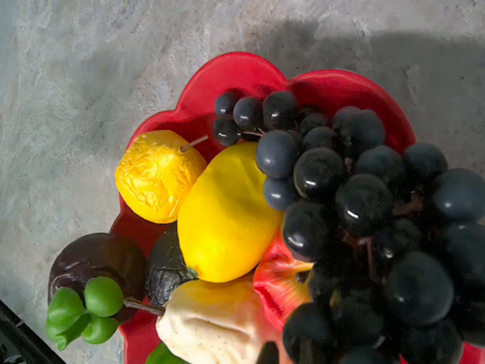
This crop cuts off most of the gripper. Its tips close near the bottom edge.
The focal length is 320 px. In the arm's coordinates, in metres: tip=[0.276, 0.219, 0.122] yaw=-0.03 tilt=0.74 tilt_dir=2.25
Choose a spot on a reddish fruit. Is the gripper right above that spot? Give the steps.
Reddish fruit: at (280, 278)
Spot straight below the gripper: (284, 358)
Gap right in the picture ≈ -0.028 m
Gap up in the picture ≈ 0.009 m
Picture right, in the arm's axes = (cos(yaw), sin(yaw)) = (cos(-0.03), sin(-0.03)) = (1.000, -0.030)
Picture up, in the arm's axes = (-sin(yaw), cos(yaw)) = (0.030, 1.000)
Move = gap right · picture right + gap up · picture up = -0.028 · (1.000, -0.030) + 0.009 · (0.030, 1.000) = (-0.028, 0.010) m
Goal = tip + move = (0.276, 0.219) + (-0.028, 0.010) = (0.248, 0.229) m
Length of the move = √((-0.028)² + 0.010²) = 0.030 m
Lined up (within 0.02 m)? 0.030 ≥ 0.02, so no
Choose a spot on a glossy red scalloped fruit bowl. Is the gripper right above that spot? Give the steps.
Glossy red scalloped fruit bowl: at (241, 71)
Spot straight below the gripper: (284, 358)
Gap right in the picture ≈ -0.068 m
Gap up in the picture ≈ 0.114 m
Picture right, in the arm's axes = (cos(yaw), sin(yaw)) = (cos(-0.03), sin(-0.03)) = (1.000, -0.030)
Picture up, in the arm's axes = (-sin(yaw), cos(yaw)) = (0.030, 1.000)
Move = gap right · picture right + gap up · picture up = -0.068 · (1.000, -0.030) + 0.114 · (0.030, 1.000) = (-0.065, 0.116) m
Goal = tip + move = (0.276, 0.219) + (-0.065, 0.116) = (0.211, 0.335) m
Length of the move = √((-0.065)² + 0.116²) = 0.133 m
Lined up (within 0.02 m)? 0.133 ≥ 0.02, so no
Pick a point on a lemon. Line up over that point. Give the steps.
Lemon: at (228, 222)
Spot straight below the gripper: (284, 358)
Gap right in the picture ≈ -0.058 m
Gap up in the picture ≈ 0.032 m
Picture right, in the arm's axes = (cos(yaw), sin(yaw)) = (cos(-0.03), sin(-0.03)) = (1.000, -0.030)
Picture up, in the arm's axes = (-sin(yaw), cos(yaw)) = (0.030, 1.000)
Move = gap right · picture right + gap up · picture up = -0.058 · (1.000, -0.030) + 0.032 · (0.030, 1.000) = (-0.057, 0.034) m
Goal = tip + move = (0.276, 0.219) + (-0.057, 0.034) = (0.219, 0.253) m
Length of the move = √((-0.057)² + 0.034²) = 0.066 m
Lined up before the move (within 0.02 m)? 0.066 ≥ 0.02, so no
